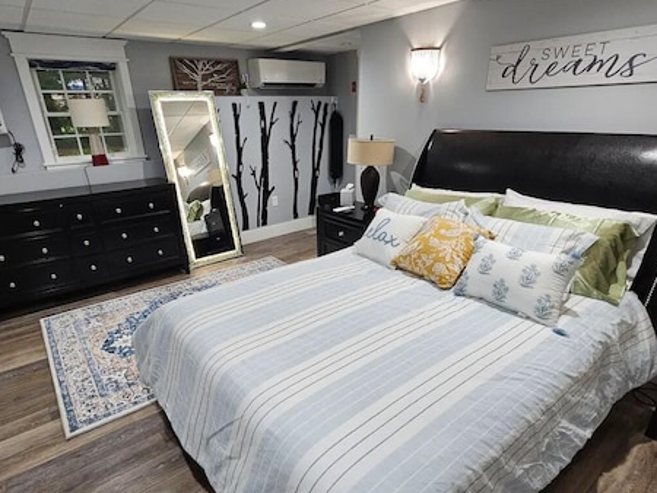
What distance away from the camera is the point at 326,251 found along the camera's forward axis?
348 cm

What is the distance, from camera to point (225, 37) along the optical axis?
3.80 metres

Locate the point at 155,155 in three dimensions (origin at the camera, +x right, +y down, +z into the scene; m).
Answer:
(-1.84, -0.94, 4.10)

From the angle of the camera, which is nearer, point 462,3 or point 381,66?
point 462,3

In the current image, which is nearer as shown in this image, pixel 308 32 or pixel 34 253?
pixel 34 253

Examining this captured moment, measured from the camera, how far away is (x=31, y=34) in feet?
10.7

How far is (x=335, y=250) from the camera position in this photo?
3384mm

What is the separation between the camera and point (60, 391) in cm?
210

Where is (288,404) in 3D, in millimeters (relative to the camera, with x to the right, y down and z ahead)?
(-127, 500, 1148)

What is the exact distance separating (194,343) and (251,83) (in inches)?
152

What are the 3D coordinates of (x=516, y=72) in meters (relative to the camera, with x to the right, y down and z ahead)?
(1.13, -1.03, 2.49)

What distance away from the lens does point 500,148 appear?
250 centimetres

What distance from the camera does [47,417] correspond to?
1937 millimetres

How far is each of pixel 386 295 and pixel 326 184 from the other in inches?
141

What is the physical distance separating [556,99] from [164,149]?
3.31 meters

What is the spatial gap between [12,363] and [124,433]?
1.20 m

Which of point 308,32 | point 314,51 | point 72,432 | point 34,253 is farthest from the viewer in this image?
point 314,51

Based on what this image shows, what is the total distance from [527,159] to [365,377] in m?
1.78

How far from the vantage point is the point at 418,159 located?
3083 mm

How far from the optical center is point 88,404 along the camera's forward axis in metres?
2.01

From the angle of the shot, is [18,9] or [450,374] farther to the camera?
[18,9]

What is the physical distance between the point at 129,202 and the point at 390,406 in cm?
314

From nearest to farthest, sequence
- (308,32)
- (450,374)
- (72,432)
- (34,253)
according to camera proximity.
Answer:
(450,374) < (72,432) < (34,253) < (308,32)
